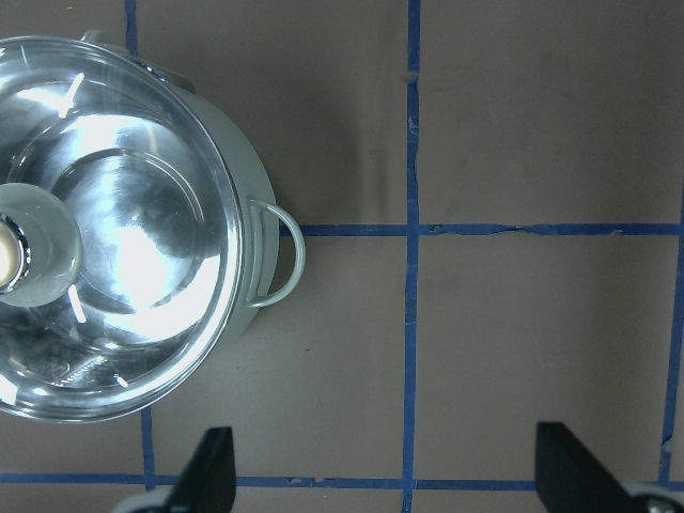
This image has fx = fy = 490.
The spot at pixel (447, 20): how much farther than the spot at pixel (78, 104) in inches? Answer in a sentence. How much farther the spot at pixel (447, 20) is than the spot at pixel (78, 104) from the camera: 2.8 inches.
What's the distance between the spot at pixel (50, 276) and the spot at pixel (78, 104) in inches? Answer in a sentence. Measured point to point, the spot at pixel (50, 276) and the spot at pixel (78, 104) are 5.5 inches apart.
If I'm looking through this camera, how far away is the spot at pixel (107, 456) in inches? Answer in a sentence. Measured from the camera, the spot at pixel (107, 456) is 18.3 inches away.
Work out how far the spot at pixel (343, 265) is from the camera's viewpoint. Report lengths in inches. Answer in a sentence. Relative to the camera, the spot at pixel (343, 265) sits at a depth of 17.3 inches.
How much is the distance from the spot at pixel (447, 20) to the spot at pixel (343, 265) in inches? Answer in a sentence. Going straight from the spot at pixel (447, 20) to the spot at pixel (343, 265) covers 8.8 inches.
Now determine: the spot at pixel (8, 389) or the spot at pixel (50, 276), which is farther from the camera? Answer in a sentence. Of the two, the spot at pixel (8, 389) and the spot at pixel (50, 276), the farther is the spot at pixel (8, 389).
